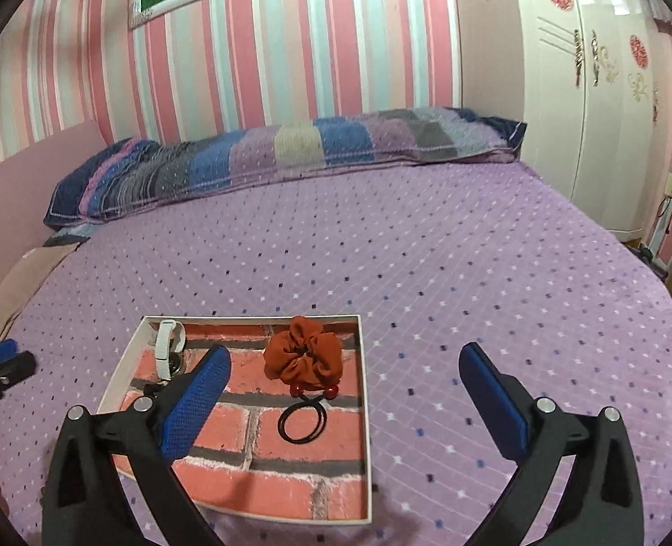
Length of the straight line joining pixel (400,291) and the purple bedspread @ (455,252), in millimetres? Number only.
149

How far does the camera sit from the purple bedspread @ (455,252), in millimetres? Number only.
472

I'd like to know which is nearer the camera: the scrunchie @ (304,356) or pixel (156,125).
scrunchie @ (304,356)

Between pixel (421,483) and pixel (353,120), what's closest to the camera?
pixel (421,483)

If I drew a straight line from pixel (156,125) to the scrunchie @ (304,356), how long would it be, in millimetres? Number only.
1726

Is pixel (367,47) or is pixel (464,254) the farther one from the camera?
pixel (367,47)

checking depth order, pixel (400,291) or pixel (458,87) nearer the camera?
pixel (400,291)

